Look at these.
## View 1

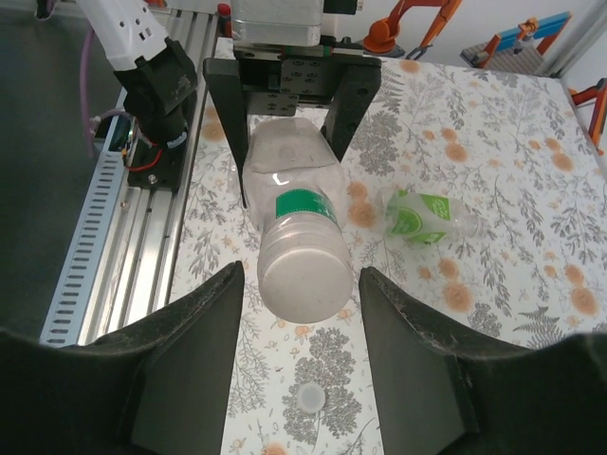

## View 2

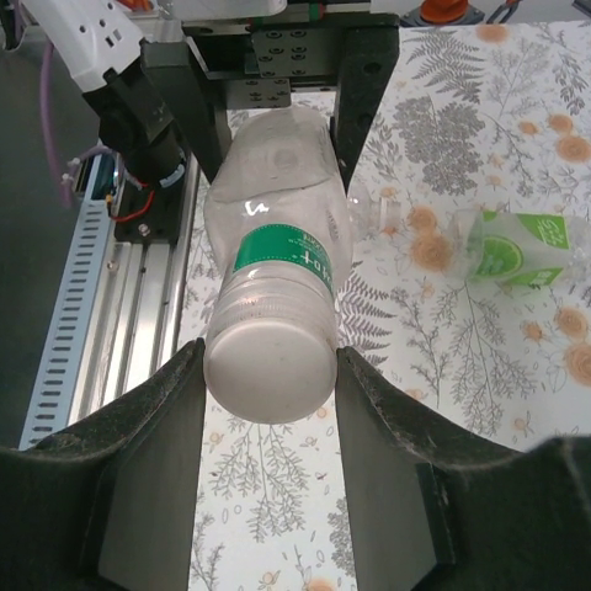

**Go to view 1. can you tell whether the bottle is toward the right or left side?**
Right

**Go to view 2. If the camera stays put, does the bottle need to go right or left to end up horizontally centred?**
Left

